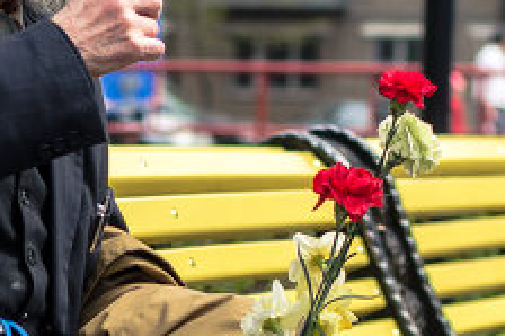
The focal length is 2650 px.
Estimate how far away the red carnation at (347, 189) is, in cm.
385.7
